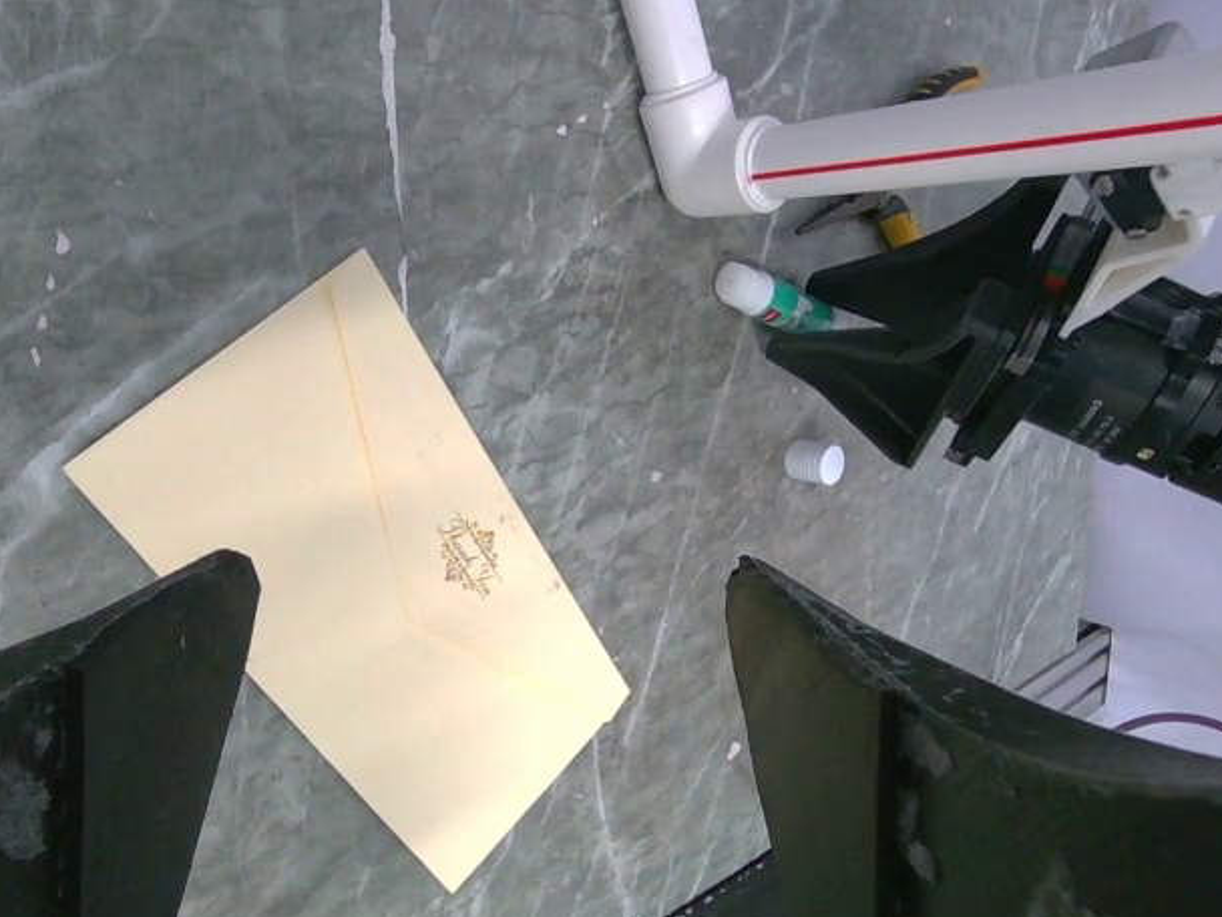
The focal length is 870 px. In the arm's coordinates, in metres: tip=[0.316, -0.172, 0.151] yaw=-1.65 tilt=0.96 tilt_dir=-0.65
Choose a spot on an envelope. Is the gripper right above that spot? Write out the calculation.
Envelope: pixel (302, 461)
Going straight down, the gripper lands at: (218, 477)
Offset right in the picture ~ 0.026 m
Offset up in the picture ~ 0.003 m
Picture right, in the arm's axes = (cos(yaw), sin(yaw)) = (cos(-1.65), sin(-1.65)) = (-0.079, -0.997)
Picture up, in the arm's axes = (-sin(yaw), cos(yaw)) = (0.997, -0.079)
Move = offset right * picture right + offset up * picture up = 0.026 * (-0.079, -0.997) + 0.003 * (0.997, -0.079) = (0.001, -0.026) m
New position = tip + move = (0.316, -0.172) + (0.001, -0.026) = (0.317, -0.198) m
Distance to move = sqrt(0.001**2 + (-0.026)**2) = 0.026 m
Lined up (within 0.02 m)? 0.026 >= 0.02, so no
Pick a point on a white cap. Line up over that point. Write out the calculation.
White cap: pixel (810, 457)
Going straight down, the gripper lands at: (218, 477)
Offset right in the picture ~ 0.277 m
Offset up in the picture ~ -0.009 m (measured in the arm's xy plane; from this camera angle, the point appears above the landing spot)
Picture right, in the arm's axes = (cos(yaw), sin(yaw)) = (cos(-1.65), sin(-1.65)) = (-0.079, -0.997)
Picture up, in the arm's axes = (-sin(yaw), cos(yaw)) = (0.997, -0.079)
Move = offset right * picture right + offset up * picture up = 0.277 * (-0.079, -0.997) + (-0.009) * (0.997, -0.079) = (-0.031, -0.275) m
New position = tip + move = (0.316, -0.172) + (-0.031, -0.275) = (0.285, -0.447) m
Distance to move = sqrt((-0.031)**2 + (-0.275)**2) = 0.277 m
Lined up to begin with (within 0.02 m)? 0.277 >= 0.02, so no
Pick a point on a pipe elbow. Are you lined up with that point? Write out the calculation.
Pipe elbow: pixel (698, 135)
Going straight down, the gripper lands at: (218, 477)
Offset right in the picture ~ 0.165 m
Offset up in the picture ~ 0.117 m
Picture right, in the arm's axes = (cos(yaw), sin(yaw)) = (cos(-1.65), sin(-1.65)) = (-0.079, -0.997)
Picture up, in the arm's axes = (-sin(yaw), cos(yaw)) = (0.997, -0.079)
Move = offset right * picture right + offset up * picture up = 0.165 * (-0.079, -0.997) + 0.117 * (0.997, -0.079) = (0.104, -0.174) m
New position = tip + move = (0.316, -0.172) + (0.104, -0.174) = (0.420, -0.346) m
Distance to move = sqrt(0.104**2 + (-0.174)**2) = 0.203 m
Lined up (within 0.02 m)? 0.203 >= 0.02, so no
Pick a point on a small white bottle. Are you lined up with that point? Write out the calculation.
Small white bottle: pixel (764, 296)
Going straight down, the gripper lands at: (218, 477)
Offset right in the picture ~ 0.226 m
Offset up in the picture ~ 0.063 m
Picture right, in the arm's axes = (cos(yaw), sin(yaw)) = (cos(-1.65), sin(-1.65)) = (-0.079, -0.997)
Picture up, in the arm's axes = (-sin(yaw), cos(yaw)) = (0.997, -0.079)
Move = offset right * picture right + offset up * picture up = 0.226 * (-0.079, -0.997) + 0.063 * (0.997, -0.079) = (0.045, -0.230) m
New position = tip + move = (0.316, -0.172) + (0.045, -0.230) = (0.361, -0.402) m
Distance to move = sqrt(0.045**2 + (-0.230)**2) = 0.234 m
Lined up (within 0.02 m)? 0.234 >= 0.02, so no
